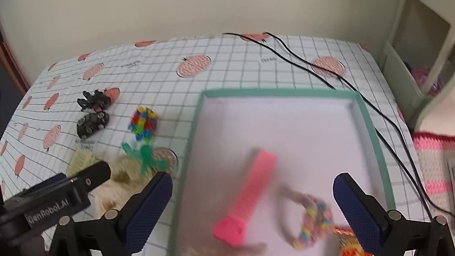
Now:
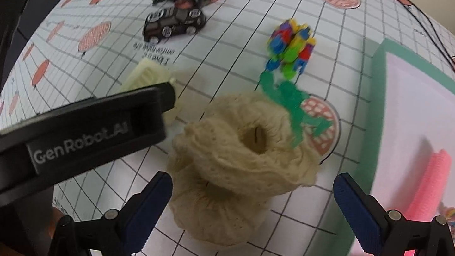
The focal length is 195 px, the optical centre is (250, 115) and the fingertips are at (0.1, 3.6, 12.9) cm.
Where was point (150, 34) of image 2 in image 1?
[81, 133]
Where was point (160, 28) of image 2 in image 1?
[85, 128]
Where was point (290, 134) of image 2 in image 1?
[140, 172]
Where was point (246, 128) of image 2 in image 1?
[116, 174]
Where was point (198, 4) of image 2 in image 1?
[103, 107]
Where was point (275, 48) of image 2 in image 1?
[131, 128]
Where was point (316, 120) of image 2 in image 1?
[161, 162]
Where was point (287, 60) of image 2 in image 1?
[140, 133]
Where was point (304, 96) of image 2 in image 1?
[154, 150]
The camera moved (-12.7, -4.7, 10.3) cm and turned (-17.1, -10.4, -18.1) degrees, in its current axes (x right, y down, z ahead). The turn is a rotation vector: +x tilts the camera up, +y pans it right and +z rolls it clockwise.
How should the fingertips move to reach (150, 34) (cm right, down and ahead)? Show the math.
Same point in image 1: (81, 133)
Lens distortion: too large to triangulate
Estimated depth: about 17.9 cm
Right of the camera: about -10.9 cm
Down from the camera: about -8.9 cm
Offset = (right, down, depth) - fingertips = (-10.9, -8.9, 17.9) - (0.1, 3.6, 12.9) = (-11.0, -12.5, 5.0) cm
Would the fingertips close on that exact spot? no
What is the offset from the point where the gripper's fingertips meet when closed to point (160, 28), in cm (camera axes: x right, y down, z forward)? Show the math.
Same point in image 1: (85, 128)
Lens distortion: too large to triangulate
Estimated depth: about 17.6 cm
Right of the camera: about -9.5 cm
Down from the camera: about -9.2 cm
Offset = (right, down, depth) - fingertips = (-9.5, -9.2, 17.6) - (0.1, 3.6, 12.9) = (-9.6, -12.8, 4.7) cm
Would the fingertips close on that exact spot? no
